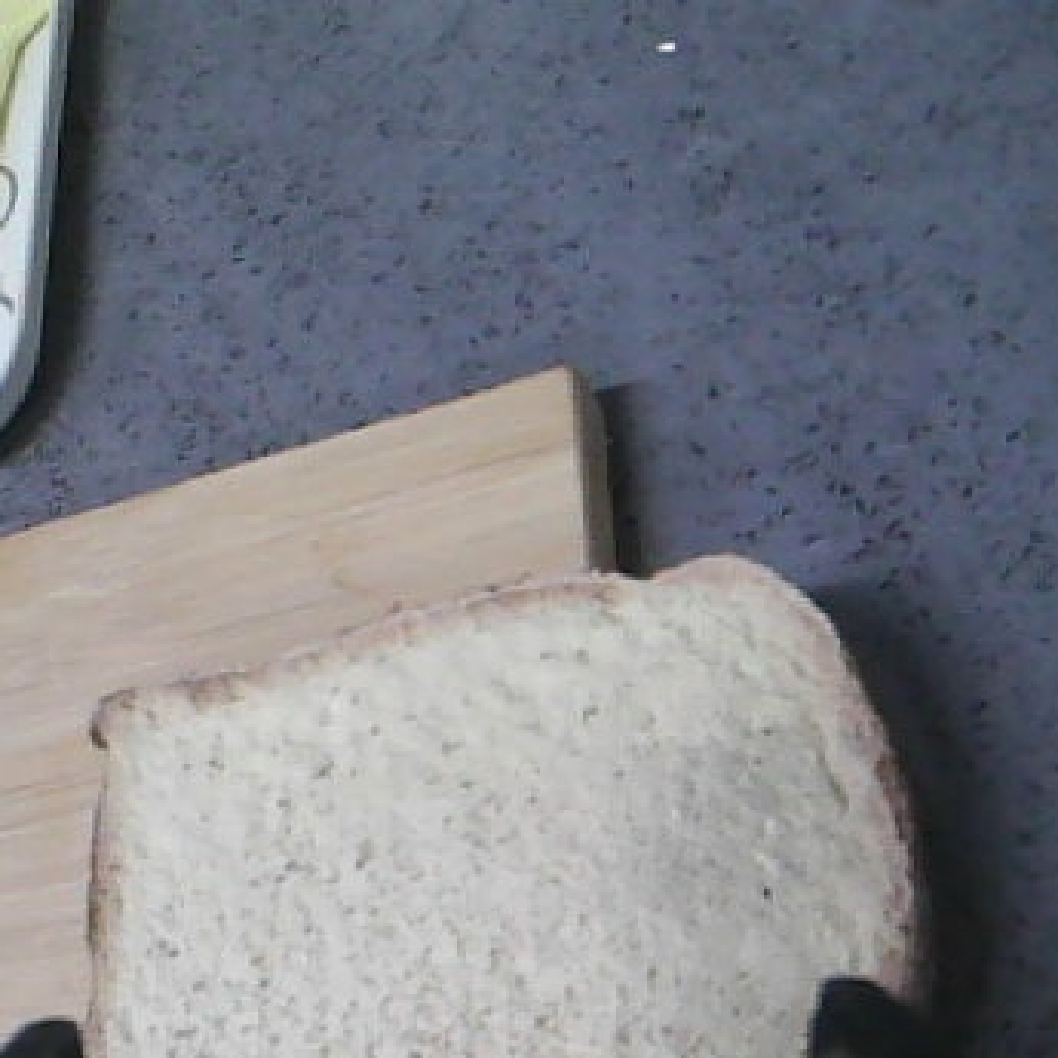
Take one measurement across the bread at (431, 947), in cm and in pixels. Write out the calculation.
Real size: about 13.5 cm
Endpoints: (96, 996), (913, 877)
Size in pixels = sqrt((913 - 96)^2 + (996 - 877)^2) = 826 px
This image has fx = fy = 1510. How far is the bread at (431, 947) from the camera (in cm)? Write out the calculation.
Distance = focal length * real size / size in pixels = 1510 * 13.5 / 826 = 24.7 cm
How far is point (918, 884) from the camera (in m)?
0.21
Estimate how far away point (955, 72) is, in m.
0.30
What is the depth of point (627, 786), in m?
0.23
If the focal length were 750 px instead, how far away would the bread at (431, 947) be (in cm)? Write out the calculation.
Distance = focal length * real size / size in pixels = 750 * 13.5 / 826 = 12.3 cm
